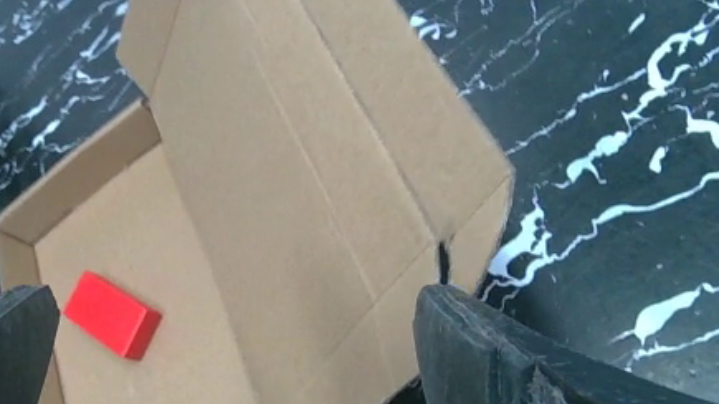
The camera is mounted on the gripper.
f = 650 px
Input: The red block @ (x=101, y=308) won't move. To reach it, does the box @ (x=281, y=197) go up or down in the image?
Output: down
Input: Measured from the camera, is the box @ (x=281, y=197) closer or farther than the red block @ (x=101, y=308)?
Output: closer
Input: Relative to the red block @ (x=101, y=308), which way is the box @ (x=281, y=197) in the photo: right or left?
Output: right
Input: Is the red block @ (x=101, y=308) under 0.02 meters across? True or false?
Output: false
